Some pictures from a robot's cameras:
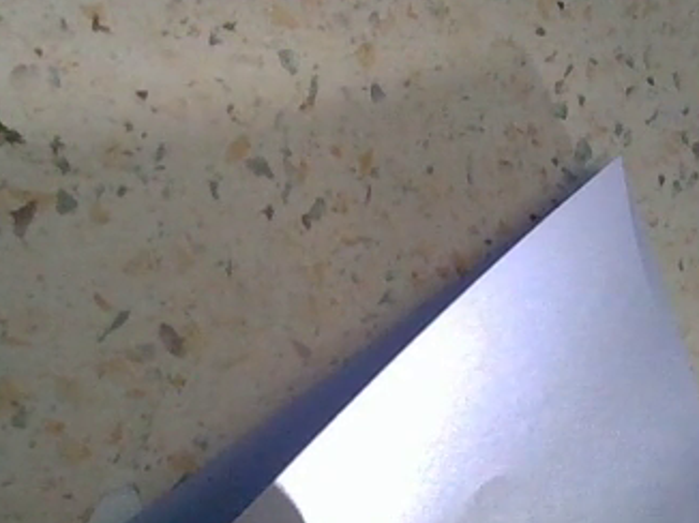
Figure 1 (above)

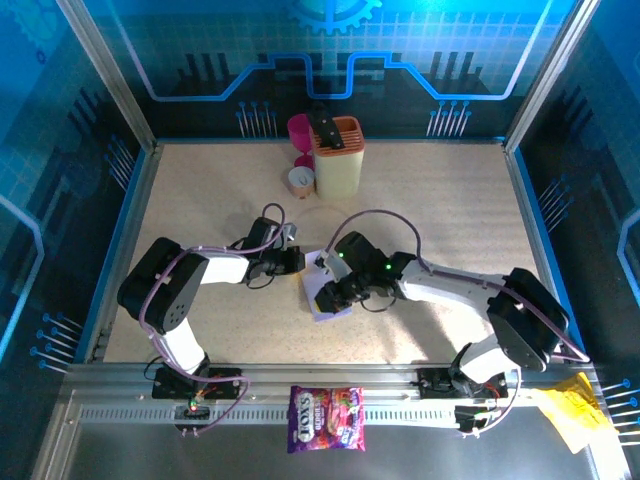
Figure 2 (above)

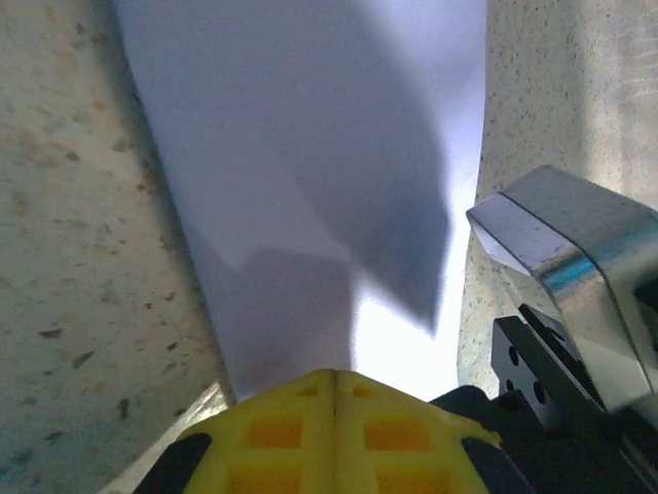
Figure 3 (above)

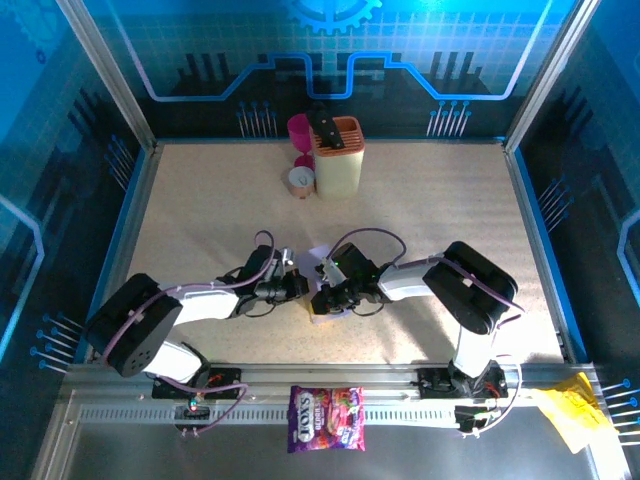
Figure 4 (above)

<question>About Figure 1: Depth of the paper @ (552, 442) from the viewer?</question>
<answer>11.5 cm.</answer>
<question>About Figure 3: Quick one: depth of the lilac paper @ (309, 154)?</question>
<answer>11.0 cm.</answer>
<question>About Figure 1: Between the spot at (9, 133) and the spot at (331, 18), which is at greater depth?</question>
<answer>The spot at (331, 18).</answer>
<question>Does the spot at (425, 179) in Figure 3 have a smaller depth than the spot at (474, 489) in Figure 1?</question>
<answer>No.</answer>
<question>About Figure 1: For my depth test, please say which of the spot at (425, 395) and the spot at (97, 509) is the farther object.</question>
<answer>The spot at (425, 395).</answer>
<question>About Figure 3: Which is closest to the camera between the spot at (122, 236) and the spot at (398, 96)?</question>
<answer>The spot at (122, 236).</answer>
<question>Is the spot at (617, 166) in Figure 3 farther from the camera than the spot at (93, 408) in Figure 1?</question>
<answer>Yes.</answer>
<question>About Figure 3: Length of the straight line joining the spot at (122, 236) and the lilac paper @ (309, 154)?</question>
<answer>5.2 cm.</answer>
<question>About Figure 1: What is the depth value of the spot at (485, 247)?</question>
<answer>11.1 cm.</answer>
